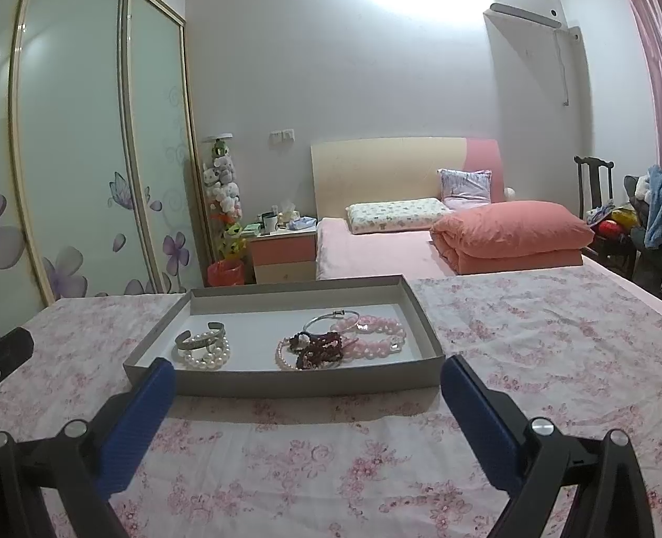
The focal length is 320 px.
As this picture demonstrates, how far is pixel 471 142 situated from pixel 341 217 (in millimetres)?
1175

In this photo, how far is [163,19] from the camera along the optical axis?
1.516 meters

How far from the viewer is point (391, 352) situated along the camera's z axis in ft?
1.118

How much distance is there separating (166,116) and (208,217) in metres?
0.851

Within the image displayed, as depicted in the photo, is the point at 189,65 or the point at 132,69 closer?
the point at 132,69

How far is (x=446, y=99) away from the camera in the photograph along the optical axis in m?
2.118

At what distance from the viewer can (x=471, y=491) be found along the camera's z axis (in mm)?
169

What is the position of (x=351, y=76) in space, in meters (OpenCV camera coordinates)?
(0.173, -1.417, 2.068)

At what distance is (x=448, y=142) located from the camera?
217.0cm

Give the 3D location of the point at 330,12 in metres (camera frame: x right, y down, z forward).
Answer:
(0.037, -1.956, 1.888)

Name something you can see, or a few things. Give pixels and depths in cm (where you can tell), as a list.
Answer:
- white pearl bracelet [209, 355]
- thin silver bangle [330, 320]
- shallow grey tray [290, 383]: 27.7 cm

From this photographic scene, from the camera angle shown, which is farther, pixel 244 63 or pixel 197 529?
pixel 244 63

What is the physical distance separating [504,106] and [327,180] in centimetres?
162.8

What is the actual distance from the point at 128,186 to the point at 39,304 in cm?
86.1

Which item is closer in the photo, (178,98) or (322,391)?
(322,391)

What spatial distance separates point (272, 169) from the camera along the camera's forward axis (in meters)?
2.282

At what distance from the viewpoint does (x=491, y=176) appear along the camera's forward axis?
2.208 metres

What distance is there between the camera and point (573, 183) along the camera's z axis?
229.7 cm
